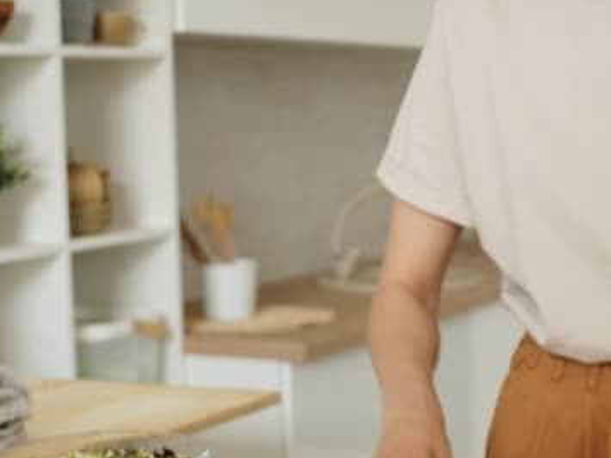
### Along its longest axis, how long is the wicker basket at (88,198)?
0.12 metres

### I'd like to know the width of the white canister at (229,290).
0.11 metres

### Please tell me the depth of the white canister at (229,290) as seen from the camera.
3.98 metres

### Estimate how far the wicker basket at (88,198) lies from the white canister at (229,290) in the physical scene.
0.41 metres

